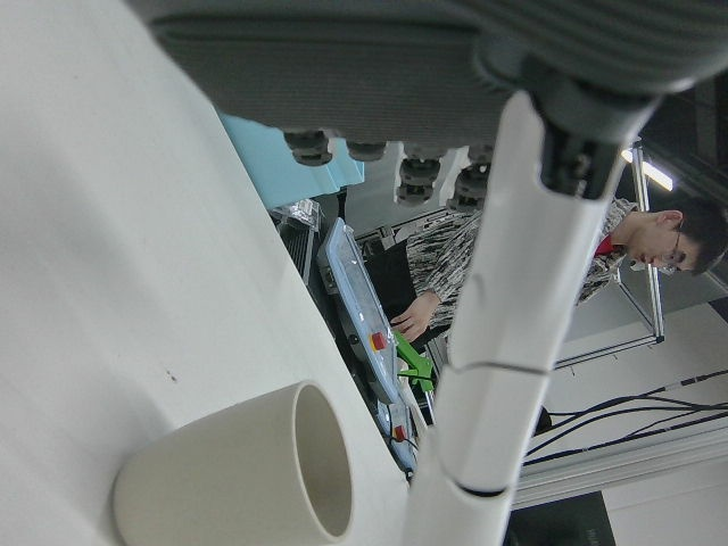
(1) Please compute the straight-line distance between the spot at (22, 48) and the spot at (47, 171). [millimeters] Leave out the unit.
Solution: 77
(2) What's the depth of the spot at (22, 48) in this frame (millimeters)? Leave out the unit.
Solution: 302
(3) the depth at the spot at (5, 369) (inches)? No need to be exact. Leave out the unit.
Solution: 9
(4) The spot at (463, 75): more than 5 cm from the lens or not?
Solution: Yes.
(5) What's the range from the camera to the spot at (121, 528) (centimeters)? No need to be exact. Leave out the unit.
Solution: 26
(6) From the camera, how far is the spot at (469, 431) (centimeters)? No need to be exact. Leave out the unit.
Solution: 10
